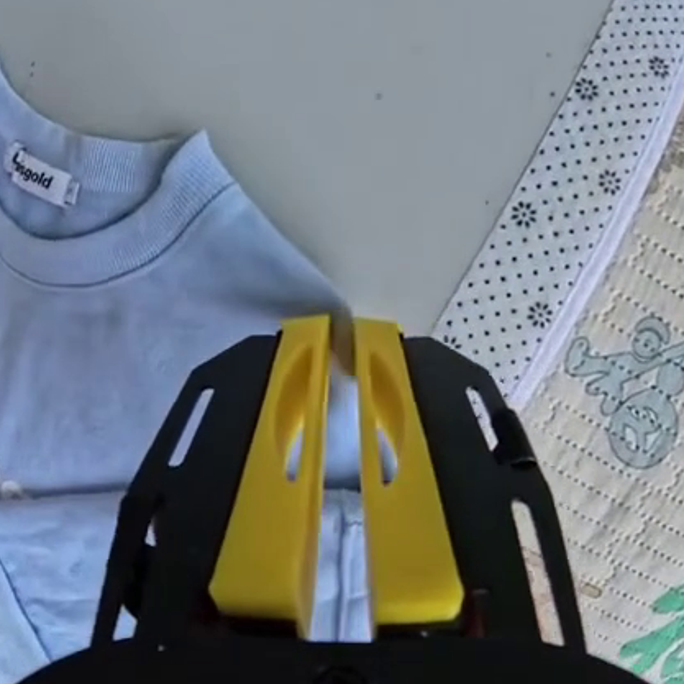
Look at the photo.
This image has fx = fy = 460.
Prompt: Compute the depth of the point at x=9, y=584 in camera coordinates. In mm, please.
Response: Approx. 287 millimeters.

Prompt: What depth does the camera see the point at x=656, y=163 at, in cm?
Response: Approx. 20.0 centimeters.

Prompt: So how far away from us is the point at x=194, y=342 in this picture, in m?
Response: Approx. 0.240 meters.

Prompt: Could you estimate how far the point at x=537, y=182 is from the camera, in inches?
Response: Approx. 8.3 inches.

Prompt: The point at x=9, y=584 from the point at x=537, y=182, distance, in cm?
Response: Approx. 46.7 centimeters.

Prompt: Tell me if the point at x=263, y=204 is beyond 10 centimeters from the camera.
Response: Yes.

